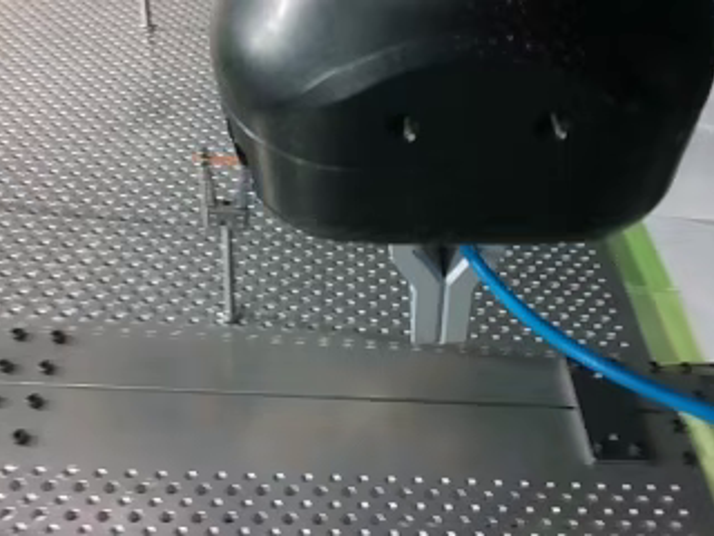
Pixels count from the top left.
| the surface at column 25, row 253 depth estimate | 60.7 centimeters |
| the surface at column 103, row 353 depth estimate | 54.2 centimeters |
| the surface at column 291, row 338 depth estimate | 57.2 centimeters |
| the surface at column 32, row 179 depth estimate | 67.5 centimeters |
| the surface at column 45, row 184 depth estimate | 67.2 centimeters |
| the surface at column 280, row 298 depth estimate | 60.2 centimeters |
